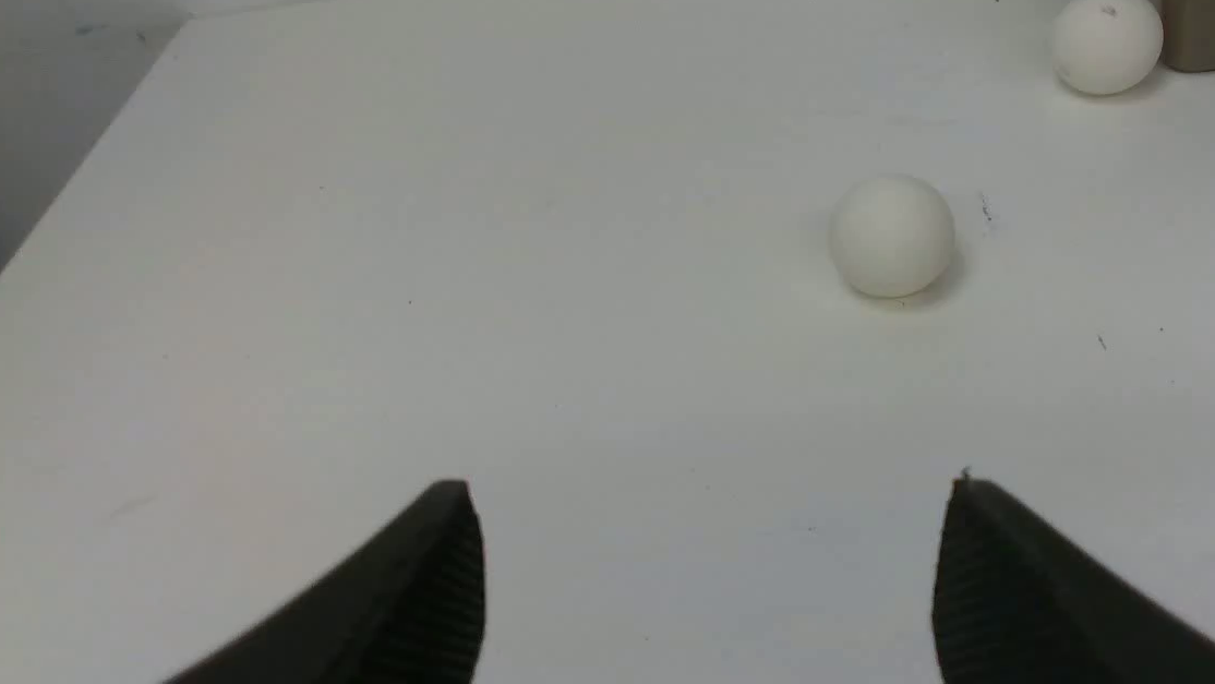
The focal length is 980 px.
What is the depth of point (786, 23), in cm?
46.6
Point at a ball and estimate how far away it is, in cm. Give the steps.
Pixel: (891, 218)
Edge pixels: (830, 236), (954, 236)
Size in pixels = 954 - 830 = 124 px
Physical size ≈ 3.9 cm
Depth = focal length · physical size / size in pixels = 980 · 3.9 / 124 = 30.8 cm
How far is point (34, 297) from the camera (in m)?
0.393
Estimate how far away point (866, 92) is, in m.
0.414
